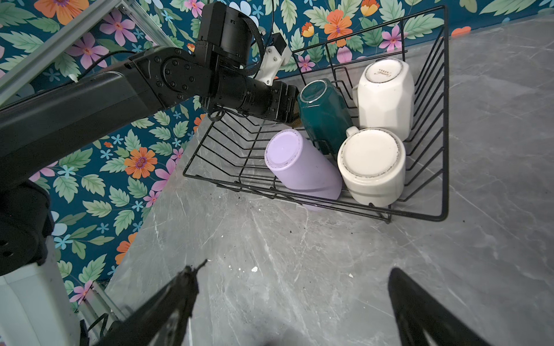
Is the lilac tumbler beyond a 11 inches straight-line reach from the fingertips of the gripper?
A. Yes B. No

B

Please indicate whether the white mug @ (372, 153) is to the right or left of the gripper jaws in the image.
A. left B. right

B

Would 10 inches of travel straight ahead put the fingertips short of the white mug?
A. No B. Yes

A

